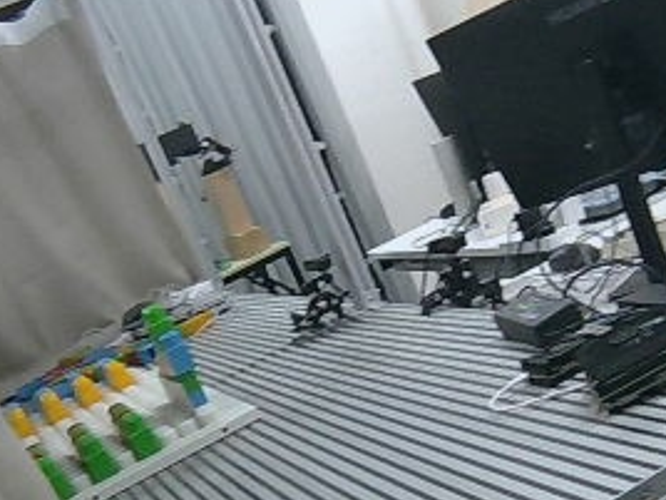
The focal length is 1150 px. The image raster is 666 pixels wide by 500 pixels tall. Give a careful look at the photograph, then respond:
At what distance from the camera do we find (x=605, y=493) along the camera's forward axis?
931 millimetres

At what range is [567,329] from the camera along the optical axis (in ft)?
4.529

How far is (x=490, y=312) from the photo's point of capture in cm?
172.2

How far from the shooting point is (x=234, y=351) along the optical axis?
90.48 inches

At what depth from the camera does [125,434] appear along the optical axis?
1698 millimetres

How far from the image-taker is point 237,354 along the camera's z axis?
2252 millimetres

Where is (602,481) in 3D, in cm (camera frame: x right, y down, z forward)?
(23.0, 19.7, 96.0)

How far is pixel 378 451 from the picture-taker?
4.256 feet

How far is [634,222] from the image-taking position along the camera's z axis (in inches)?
69.88

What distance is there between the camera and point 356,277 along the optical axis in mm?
2131
